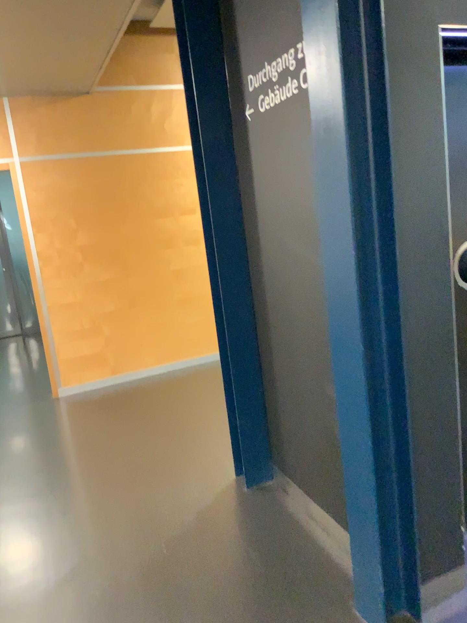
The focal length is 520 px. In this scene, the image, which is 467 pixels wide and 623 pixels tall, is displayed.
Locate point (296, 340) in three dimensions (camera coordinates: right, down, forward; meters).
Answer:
(0.27, 0.15, 2.19)

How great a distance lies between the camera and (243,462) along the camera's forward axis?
2.69 meters

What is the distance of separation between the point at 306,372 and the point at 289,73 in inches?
45.6

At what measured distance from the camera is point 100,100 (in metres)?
4.52

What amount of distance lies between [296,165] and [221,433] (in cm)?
198

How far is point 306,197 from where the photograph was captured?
75.8 inches

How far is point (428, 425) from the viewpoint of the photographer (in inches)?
67.6

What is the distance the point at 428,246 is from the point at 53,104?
12.4 feet

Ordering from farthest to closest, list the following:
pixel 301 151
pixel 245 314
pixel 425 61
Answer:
pixel 245 314
pixel 301 151
pixel 425 61

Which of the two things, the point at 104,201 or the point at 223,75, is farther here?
the point at 104,201

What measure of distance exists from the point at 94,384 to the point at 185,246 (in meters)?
1.54

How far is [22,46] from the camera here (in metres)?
3.14

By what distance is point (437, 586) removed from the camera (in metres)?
1.81

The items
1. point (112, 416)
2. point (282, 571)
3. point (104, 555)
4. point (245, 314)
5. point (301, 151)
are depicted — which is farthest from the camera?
point (112, 416)

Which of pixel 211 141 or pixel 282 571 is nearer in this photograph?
pixel 282 571

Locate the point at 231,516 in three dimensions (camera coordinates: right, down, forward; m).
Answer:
(-0.01, 1.00, 2.43)

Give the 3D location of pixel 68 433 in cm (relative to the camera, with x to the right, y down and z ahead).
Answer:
(-116, 91, 366)

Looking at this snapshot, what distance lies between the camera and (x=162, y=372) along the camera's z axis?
489cm

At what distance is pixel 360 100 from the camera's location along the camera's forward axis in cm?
149

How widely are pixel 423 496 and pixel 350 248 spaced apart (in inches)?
36.4

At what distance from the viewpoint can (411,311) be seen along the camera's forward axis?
1.65 m

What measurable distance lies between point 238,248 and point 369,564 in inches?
58.4

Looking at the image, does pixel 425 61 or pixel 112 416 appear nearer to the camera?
pixel 425 61
